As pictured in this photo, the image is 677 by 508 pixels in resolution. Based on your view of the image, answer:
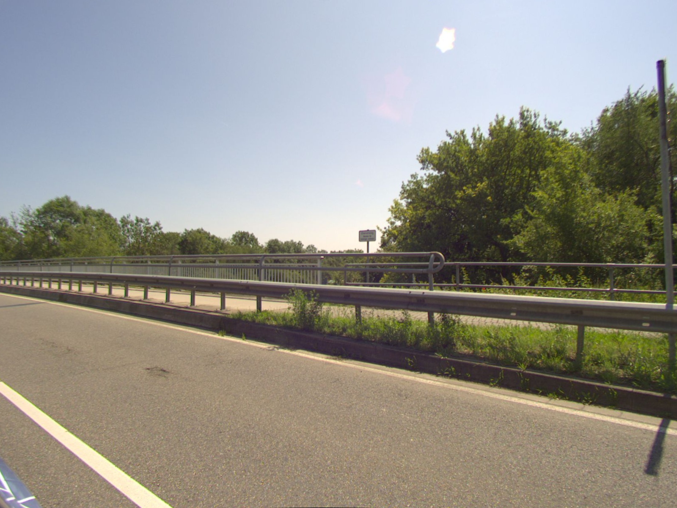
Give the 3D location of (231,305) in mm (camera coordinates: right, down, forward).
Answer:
(-2861, 1320, 11183)

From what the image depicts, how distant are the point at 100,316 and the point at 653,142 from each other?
76.9ft

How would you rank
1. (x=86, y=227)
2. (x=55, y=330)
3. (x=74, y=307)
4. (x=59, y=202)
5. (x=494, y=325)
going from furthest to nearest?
1. (x=59, y=202)
2. (x=86, y=227)
3. (x=74, y=307)
4. (x=55, y=330)
5. (x=494, y=325)

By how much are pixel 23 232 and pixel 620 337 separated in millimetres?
71625

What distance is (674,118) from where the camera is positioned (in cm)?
444

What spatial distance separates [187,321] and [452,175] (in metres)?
17.0

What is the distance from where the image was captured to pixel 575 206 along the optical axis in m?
16.0

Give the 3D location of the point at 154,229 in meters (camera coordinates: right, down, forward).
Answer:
(-26.11, -3.42, 59.07)

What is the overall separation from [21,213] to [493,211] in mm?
51079

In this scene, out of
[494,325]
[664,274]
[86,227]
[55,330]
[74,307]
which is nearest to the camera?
[494,325]

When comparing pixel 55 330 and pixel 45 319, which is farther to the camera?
pixel 45 319

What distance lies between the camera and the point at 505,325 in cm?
705

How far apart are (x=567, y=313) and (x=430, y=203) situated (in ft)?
74.2

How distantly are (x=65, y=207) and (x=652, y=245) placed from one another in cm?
5545

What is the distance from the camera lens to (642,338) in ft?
19.9

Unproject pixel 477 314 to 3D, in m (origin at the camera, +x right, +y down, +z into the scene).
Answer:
(1.81, 0.76, 5.57)

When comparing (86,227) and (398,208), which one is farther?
(86,227)

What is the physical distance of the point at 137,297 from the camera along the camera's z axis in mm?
13635

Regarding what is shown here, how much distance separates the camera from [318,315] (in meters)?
7.26

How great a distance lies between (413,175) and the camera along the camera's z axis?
1044 inches

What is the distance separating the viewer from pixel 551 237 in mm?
16220

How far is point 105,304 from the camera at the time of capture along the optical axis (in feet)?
40.6

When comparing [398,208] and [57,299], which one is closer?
[57,299]
